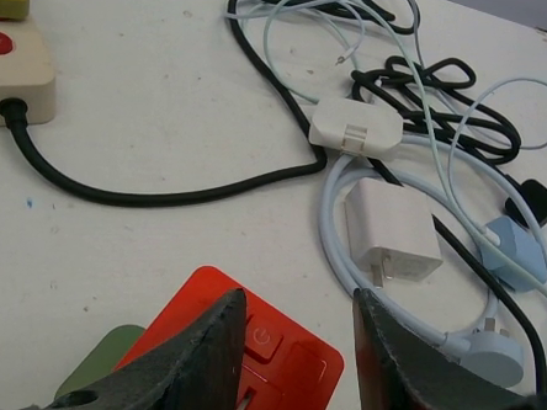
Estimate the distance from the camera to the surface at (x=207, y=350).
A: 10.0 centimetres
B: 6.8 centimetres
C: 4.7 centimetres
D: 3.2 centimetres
A

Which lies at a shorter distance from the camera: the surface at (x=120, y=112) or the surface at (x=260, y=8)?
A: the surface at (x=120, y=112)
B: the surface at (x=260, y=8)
A

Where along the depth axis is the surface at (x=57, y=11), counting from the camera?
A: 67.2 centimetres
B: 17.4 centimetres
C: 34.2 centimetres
C

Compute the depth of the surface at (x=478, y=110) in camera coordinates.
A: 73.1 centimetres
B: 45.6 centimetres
B

